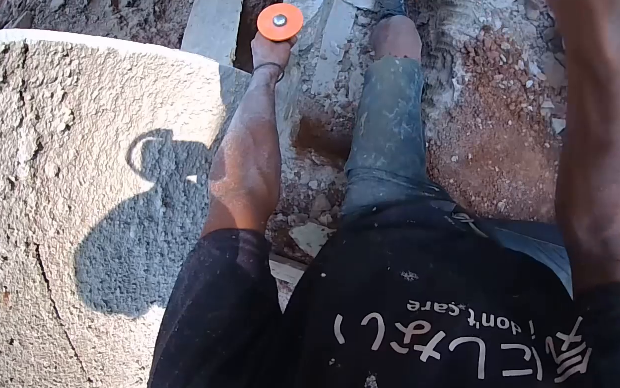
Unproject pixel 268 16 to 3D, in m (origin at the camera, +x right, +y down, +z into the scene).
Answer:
(-0.080, -0.298, 0.452)

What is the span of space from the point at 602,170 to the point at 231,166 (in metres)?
0.33

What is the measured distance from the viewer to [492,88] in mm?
509

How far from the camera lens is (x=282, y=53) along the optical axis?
477 millimetres

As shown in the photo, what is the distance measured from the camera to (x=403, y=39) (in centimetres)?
48.2

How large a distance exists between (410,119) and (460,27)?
291 mm

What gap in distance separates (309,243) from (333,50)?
2.575 feet

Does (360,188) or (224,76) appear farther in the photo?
(360,188)

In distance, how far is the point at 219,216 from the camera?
26.4cm

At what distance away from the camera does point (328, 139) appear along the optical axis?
112.2 cm

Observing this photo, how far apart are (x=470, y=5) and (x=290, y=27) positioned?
403 millimetres

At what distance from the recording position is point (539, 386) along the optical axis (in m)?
0.14

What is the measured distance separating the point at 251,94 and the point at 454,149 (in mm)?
399

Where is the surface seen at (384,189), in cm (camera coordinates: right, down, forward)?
(11.5, -0.8, 46.4)

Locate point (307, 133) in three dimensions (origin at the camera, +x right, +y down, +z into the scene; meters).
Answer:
(-0.011, -0.226, 1.132)

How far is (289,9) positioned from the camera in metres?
0.45

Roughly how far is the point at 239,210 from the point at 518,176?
1.729ft

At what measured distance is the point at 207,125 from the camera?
0.42 metres

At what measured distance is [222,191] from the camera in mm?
295
